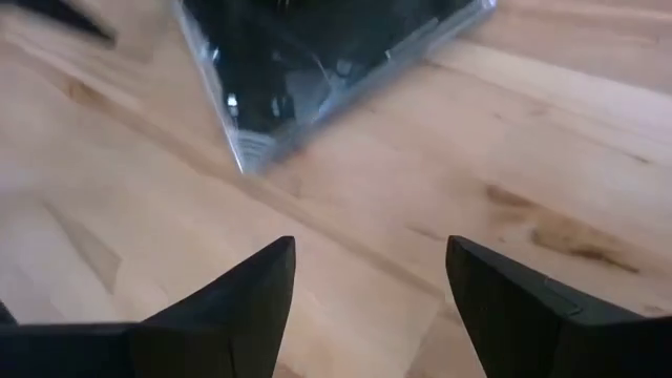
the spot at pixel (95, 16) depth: 23.4 cm
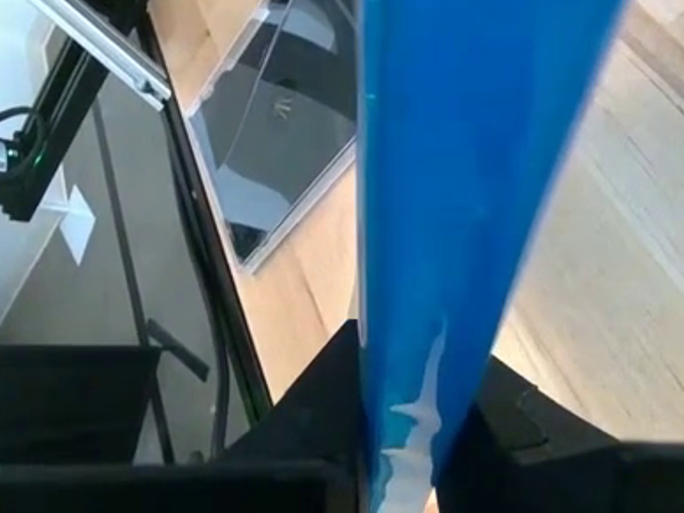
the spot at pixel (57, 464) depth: 188.6 cm
